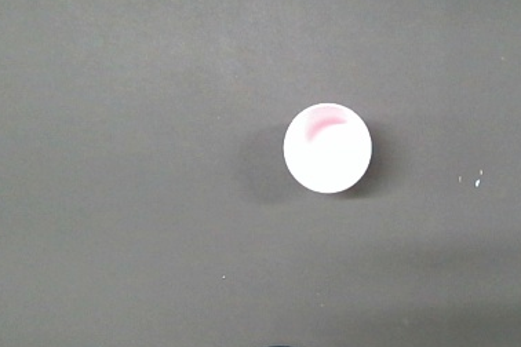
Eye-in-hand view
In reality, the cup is 7.7 cm wide.
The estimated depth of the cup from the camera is 51.2 cm.
